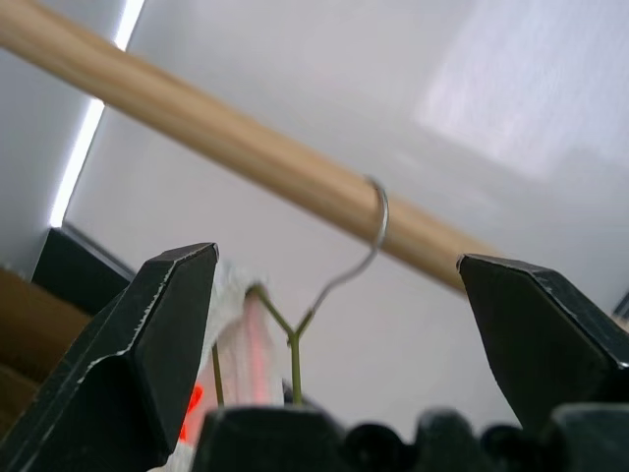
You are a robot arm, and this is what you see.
What's the distance from my viewpoint to the spot at pixel column 124, row 315? Tell me briefly.
Approximately 0.065 metres.

How much distance separates the camera from the spot at pixel column 105, row 377? Tell me briefly.
0.058 metres, roughly.

Could you estimate how far the spot at pixel column 542, row 285 is from the camera? Tell me briefly.
Maybe 0.073 metres.

Does the spot at pixel column 543, row 316 lie beyond 0.093 metres of the camera? Reply YES or NO.
NO

Which is nearer to the camera, would you say: the spot at pixel column 469, row 272 or the spot at pixel column 96, row 320? Tell me briefly.
Should be the spot at pixel column 96, row 320.

Does the spot at pixel column 202, row 273 sit beyond the 0.04 metres mark from the camera? Reply YES or NO.
YES

